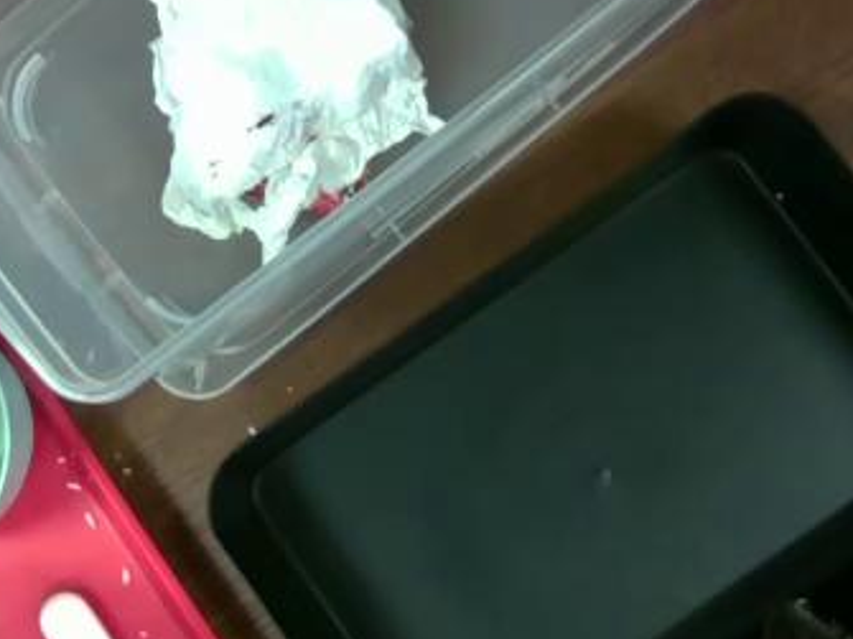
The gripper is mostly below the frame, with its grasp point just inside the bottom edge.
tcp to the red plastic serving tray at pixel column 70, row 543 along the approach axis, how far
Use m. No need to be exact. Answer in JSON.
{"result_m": 0.21}
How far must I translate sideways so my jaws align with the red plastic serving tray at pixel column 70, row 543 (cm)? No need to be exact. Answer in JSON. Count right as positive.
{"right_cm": -13}
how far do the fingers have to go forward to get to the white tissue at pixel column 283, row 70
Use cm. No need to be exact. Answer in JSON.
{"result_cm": 25}
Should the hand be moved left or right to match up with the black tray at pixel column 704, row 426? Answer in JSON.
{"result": "right"}
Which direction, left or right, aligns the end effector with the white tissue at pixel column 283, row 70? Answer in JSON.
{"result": "left"}
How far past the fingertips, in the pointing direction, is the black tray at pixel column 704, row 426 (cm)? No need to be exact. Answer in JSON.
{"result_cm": 22}
